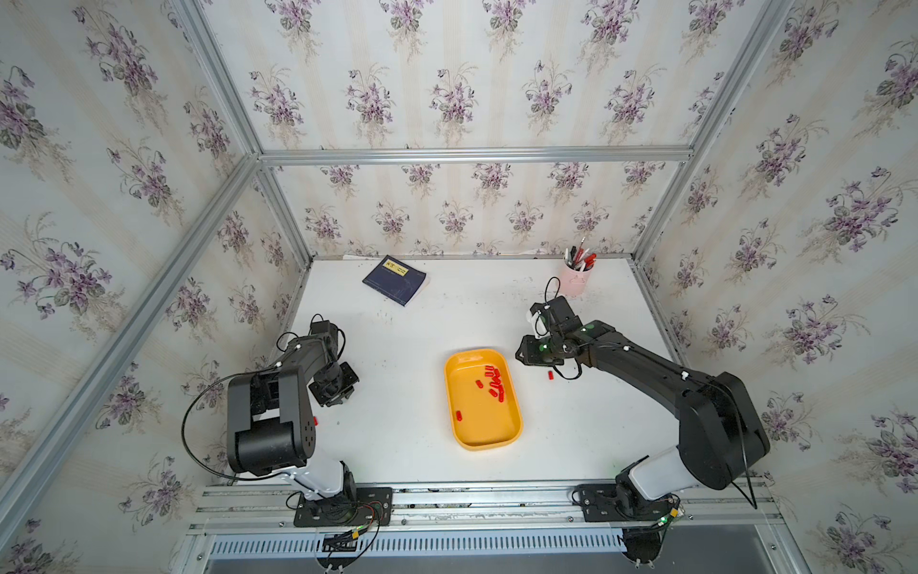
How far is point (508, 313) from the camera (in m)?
1.085
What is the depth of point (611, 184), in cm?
107.1
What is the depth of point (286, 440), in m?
0.452
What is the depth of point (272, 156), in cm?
95.0
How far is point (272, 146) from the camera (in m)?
0.948
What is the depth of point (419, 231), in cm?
119.1
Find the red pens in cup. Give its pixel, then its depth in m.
(579, 258), 1.086 m
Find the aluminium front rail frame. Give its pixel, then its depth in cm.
(231, 520), 73.6 cm
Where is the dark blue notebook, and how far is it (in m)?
(402, 282), 1.143 m
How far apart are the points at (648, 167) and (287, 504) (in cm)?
125.6
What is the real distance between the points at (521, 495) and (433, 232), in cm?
80.9
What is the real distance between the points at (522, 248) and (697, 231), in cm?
52.1
